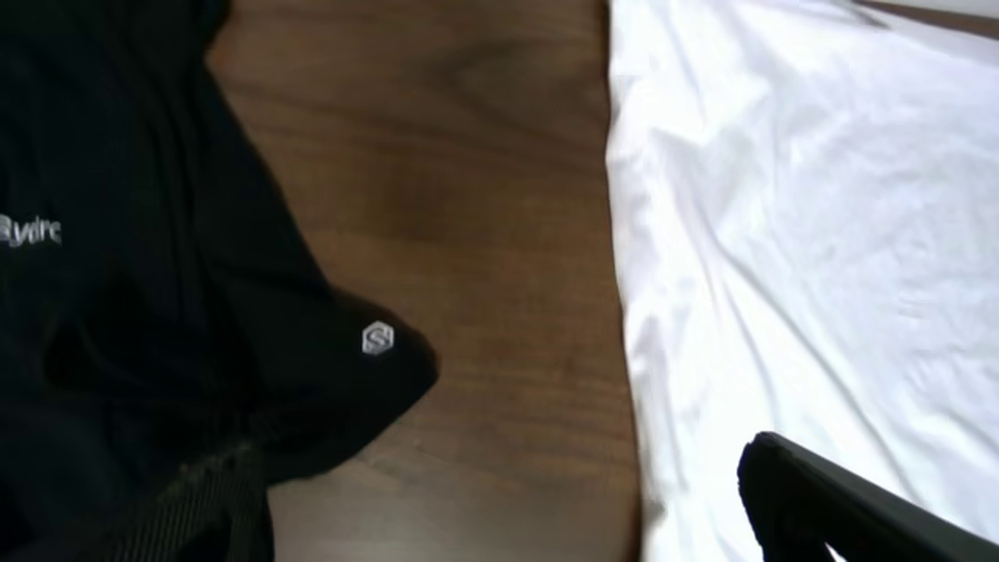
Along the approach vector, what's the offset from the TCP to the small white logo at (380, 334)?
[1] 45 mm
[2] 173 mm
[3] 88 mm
[2]

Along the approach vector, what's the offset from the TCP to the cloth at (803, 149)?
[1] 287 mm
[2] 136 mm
[1]

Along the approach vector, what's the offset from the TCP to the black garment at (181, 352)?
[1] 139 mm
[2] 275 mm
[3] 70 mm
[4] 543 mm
[1]

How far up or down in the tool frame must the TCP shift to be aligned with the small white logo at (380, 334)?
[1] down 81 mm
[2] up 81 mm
[1]

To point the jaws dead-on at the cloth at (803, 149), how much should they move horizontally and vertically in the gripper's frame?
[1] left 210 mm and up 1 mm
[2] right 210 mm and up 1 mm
[2]

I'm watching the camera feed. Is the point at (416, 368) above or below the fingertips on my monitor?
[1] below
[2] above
[2]

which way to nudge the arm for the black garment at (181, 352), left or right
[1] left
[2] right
[1]

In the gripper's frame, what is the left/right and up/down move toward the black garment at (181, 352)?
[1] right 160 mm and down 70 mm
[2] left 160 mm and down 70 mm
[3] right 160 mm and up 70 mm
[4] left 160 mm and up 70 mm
[2]

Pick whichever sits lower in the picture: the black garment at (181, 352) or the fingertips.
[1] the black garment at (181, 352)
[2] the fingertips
[2]

